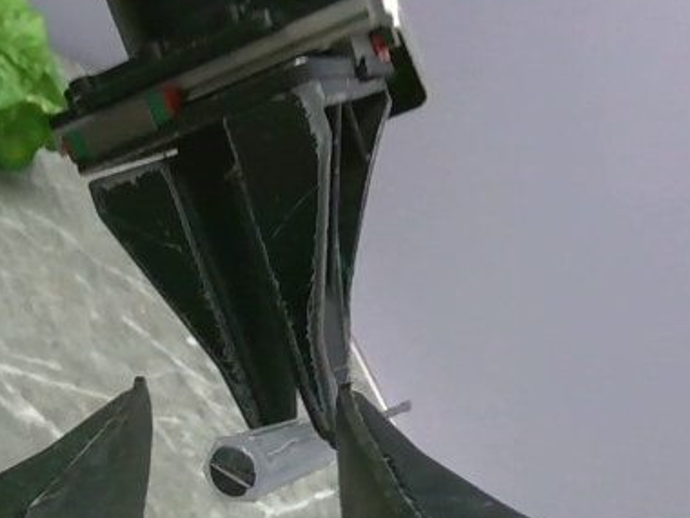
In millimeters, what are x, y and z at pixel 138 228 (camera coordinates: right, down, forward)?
(-48, -7, 163)

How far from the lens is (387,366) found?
80.3 centimetres

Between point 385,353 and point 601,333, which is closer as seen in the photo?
point 601,333

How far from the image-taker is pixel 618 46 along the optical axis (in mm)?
730

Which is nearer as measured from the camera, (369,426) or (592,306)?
(369,426)

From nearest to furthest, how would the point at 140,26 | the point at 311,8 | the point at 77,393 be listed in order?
the point at 311,8
the point at 140,26
the point at 77,393

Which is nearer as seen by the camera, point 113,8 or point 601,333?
point 113,8

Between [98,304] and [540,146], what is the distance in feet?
1.562

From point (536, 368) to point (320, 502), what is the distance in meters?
0.275

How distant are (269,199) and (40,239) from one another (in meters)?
0.384

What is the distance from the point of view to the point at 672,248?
67.4cm

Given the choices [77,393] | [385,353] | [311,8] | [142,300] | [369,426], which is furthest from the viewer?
[385,353]

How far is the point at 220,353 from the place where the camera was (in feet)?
0.549

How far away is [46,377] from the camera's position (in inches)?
16.04

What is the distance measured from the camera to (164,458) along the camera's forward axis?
44.5 cm

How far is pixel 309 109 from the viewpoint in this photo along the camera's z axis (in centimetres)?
14.9

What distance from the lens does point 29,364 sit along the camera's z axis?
0.404 meters

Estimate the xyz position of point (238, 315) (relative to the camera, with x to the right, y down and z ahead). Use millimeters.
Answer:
(-25, 13, 164)

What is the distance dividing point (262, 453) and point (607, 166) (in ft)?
2.113

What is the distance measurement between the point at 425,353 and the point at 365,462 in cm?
68.5

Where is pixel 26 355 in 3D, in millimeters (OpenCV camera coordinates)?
(-190, 57, 406)

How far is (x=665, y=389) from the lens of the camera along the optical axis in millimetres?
656

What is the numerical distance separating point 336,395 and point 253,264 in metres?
0.036
